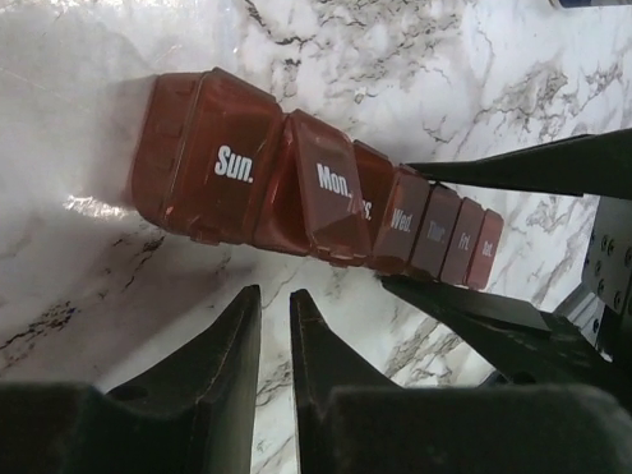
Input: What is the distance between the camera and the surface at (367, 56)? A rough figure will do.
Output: 19 cm.
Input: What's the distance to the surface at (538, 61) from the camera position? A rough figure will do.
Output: 30 cm.
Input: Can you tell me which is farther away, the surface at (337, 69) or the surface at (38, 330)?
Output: The surface at (337, 69).
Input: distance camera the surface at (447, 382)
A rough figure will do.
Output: 32 cm.
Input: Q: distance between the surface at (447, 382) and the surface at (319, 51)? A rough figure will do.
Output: 23 cm.
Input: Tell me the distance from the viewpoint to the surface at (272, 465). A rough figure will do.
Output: 20 cm.
